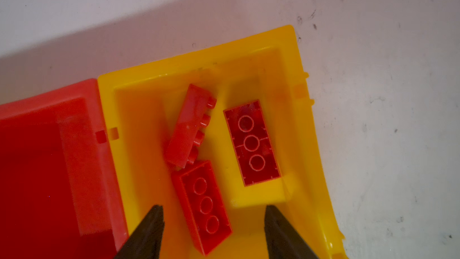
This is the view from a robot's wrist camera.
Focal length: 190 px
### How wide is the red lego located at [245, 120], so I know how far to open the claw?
1.2 in

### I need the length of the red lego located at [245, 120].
2.4 in

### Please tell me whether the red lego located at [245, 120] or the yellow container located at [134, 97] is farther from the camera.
the red lego

